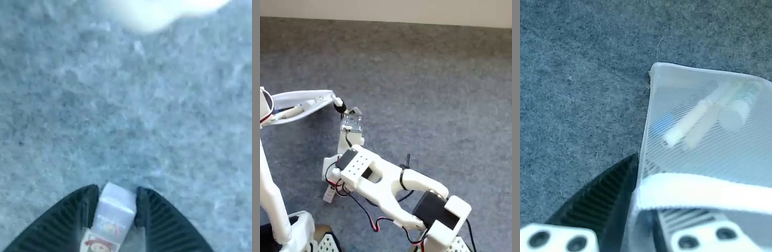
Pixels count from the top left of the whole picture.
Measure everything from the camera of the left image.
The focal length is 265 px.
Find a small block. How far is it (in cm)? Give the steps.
Position in the image: (107, 233)
Edge pixels: (87, 230), (121, 244)
Apparent size = sqrt((121 - 87)**2 + (244 - 230)**2) = 37 px
True size ~ 1.6 cm
Distance from the camera = focal length * true size / apparent size = 265 * 1.6 / 37 = 11.5 cm
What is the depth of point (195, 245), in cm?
8.9
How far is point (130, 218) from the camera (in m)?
0.114
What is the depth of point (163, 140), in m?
0.120
